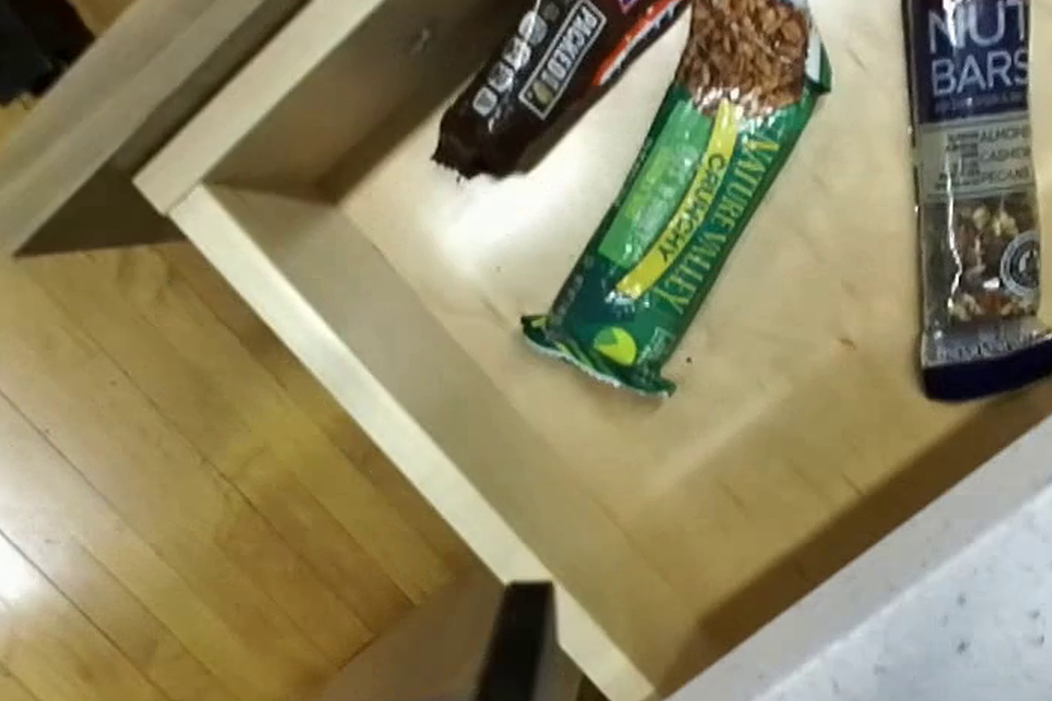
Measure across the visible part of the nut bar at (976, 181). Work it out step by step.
Real size ≈ 3.6 cm
Endpoints: (915, 184), (1034, 179)
Size in pixels = √((1034 - 915)² + (184 - 179)²) = 119 px
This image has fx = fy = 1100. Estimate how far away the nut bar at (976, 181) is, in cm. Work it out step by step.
Distance = focal length · real size / size in pixels = 1100 · 3.6 / 119 = 33.3 cm
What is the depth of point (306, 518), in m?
1.145
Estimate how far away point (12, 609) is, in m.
1.195
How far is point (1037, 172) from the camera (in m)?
0.355
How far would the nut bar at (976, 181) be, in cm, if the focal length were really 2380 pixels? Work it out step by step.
Distance = focal length · real size / size in pixels = 2380 · 3.6 / 119 = 72.0 cm
